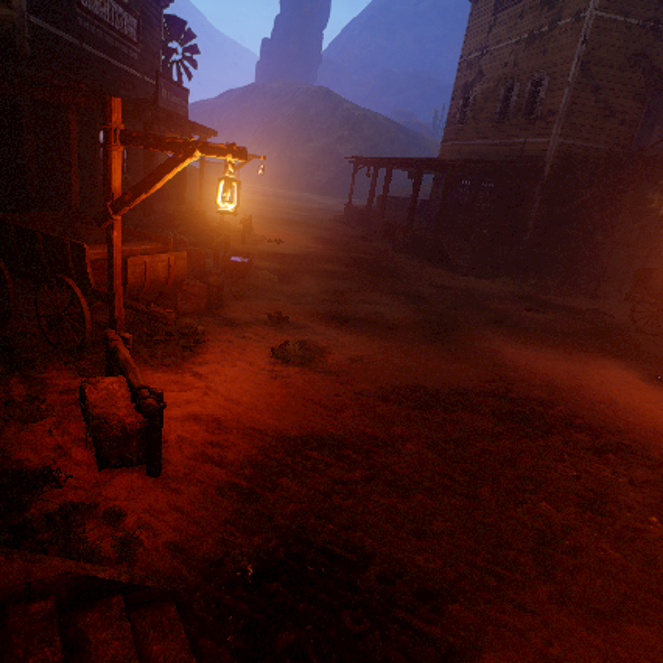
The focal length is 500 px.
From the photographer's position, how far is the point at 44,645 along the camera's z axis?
2.43 meters

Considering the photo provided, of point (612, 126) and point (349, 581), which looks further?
point (612, 126)

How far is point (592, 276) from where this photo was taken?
70.7 feet

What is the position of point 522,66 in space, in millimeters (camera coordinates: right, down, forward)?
(7775, -10909, 22001)

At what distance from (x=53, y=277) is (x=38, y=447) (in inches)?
113

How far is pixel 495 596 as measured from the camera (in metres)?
3.98

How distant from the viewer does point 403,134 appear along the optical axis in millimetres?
66338

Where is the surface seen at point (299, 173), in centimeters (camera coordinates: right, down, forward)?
(-417, -1914, 6203)

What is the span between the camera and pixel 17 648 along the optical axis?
2386 millimetres

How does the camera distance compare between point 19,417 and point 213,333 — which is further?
point 213,333

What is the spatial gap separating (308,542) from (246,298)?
778 centimetres

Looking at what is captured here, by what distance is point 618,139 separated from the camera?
20.1m

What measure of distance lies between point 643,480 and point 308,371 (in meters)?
4.57

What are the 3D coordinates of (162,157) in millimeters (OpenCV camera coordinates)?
(-8316, -8400, 24271)

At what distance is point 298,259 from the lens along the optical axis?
17.0 m

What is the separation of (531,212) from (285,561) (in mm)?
19420

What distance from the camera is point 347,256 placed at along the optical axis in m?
19.1

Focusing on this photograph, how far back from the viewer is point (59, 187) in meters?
12.2

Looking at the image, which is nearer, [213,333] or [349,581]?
[349,581]

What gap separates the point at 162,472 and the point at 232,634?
1917 mm

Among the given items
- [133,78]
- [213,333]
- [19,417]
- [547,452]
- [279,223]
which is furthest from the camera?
[279,223]

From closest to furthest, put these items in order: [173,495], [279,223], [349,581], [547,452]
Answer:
[349,581], [173,495], [547,452], [279,223]

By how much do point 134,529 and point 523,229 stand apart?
20014 mm
